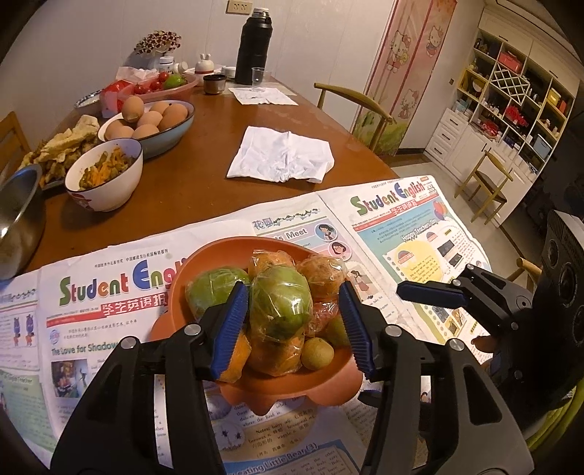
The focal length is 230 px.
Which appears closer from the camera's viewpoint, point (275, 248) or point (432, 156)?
point (275, 248)

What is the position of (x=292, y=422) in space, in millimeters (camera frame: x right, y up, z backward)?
(1, -144, -128)

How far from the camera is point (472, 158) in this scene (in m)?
2.036

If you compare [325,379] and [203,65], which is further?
[203,65]

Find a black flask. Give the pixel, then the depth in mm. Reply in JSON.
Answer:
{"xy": [252, 47], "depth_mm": 537}

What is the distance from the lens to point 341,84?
1236 mm

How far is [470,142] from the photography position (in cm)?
198.3

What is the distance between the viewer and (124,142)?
0.227 meters

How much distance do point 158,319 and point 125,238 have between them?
0.123 metres

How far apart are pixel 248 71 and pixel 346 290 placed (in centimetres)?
77.0

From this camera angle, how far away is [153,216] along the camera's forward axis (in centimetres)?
22.8

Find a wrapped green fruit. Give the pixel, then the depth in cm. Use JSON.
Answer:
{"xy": [280, 307], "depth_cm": 12.4}

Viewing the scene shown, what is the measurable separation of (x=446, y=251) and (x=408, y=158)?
2550 mm

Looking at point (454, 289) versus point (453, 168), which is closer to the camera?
point (454, 289)

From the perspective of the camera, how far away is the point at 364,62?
1152mm

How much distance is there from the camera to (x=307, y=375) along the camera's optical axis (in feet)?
0.486

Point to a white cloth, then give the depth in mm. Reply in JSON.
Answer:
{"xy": [280, 158], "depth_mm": 341}

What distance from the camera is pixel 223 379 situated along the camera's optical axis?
11.3cm

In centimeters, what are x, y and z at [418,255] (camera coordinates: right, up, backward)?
(17.1, -3.0, -26.9)

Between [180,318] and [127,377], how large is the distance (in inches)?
4.32

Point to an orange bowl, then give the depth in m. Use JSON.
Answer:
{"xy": [226, 248], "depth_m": 0.194}
